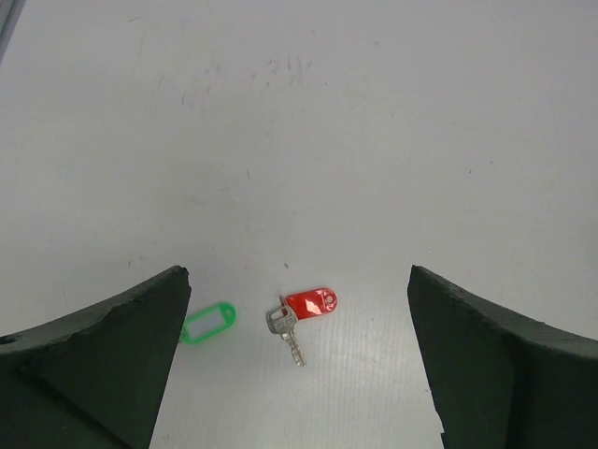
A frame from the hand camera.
I want to add a text label beside the green-tagged key at [212, 320] on its side away from the gripper. Should it go to the left or right of the green-tagged key at [212, 320]? left
Which side of the green-tagged key at [212, 320] is the midpoint between the green-tagged key at [212, 320] and the red-tagged key at [314, 303], right or left? right
